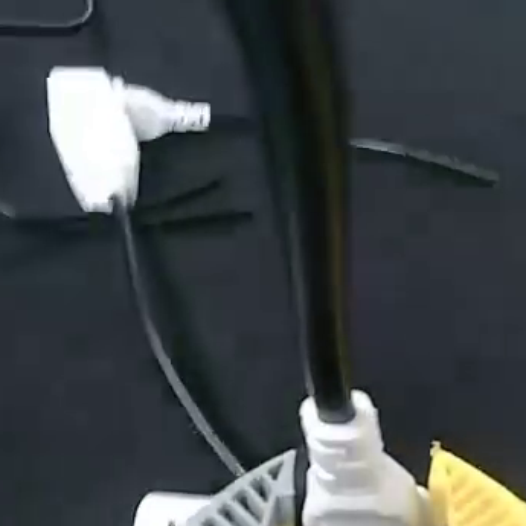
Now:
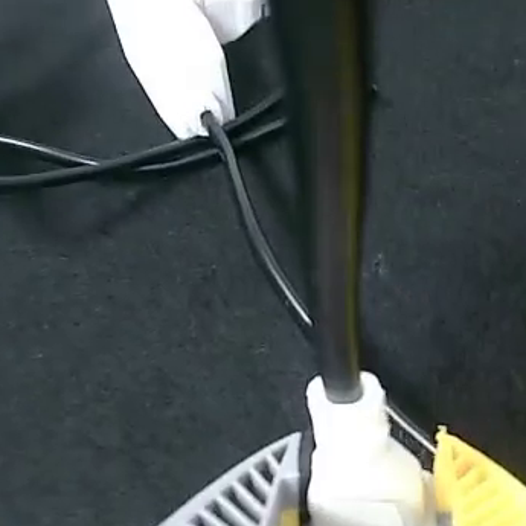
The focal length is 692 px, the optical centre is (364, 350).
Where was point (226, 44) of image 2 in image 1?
[142, 143]
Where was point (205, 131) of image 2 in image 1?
[109, 210]
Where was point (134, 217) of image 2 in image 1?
[34, 265]
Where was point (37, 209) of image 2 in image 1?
out of view
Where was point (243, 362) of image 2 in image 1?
[110, 400]
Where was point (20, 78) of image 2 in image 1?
out of view
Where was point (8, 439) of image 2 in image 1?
out of view
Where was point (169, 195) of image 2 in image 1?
[68, 253]
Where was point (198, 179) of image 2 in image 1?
[96, 245]
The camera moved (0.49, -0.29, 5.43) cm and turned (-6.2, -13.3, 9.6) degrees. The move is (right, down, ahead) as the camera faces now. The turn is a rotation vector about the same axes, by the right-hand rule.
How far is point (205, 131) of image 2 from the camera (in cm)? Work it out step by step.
In image 1: (109, 210)
Lens distortion: small
Without the rotation = (109, 210) rotated by (6.2, 13.3, -9.6) degrees = (251, 171)
Parallax in x = 251 − 205 = 46 px
Pixels from centre = 251 − 364 = -113 px
Depth = (focal length × move right − pixels from centre × move ahead) ÷ parallax = (692 × 0.49 − (-113) × 5.43) ÷ 46 = (339.08 − (-613.59)) ÷ 46 = 952.67 ÷ 46 = 20.7 cm
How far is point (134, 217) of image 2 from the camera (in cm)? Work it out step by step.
In image 1: (34, 265)
Lens distortion: small
Without the rotation = (34, 265) rotated by (6.2, 13.3, -9.6) degrees = (196, 238)
Parallax in x = 196 − 134 = 62 px
Pixels from centre = 196 − 364 = -168 px
Depth = (focal length × move right − pixels from centre × move ahead) ÷ parallax = (692 × 0.49 − (-168) × 5.43) ÷ 62 = (339.08 − (-912.24)) ÷ 62 = 1251.32 ÷ 62 = 20.2 cm
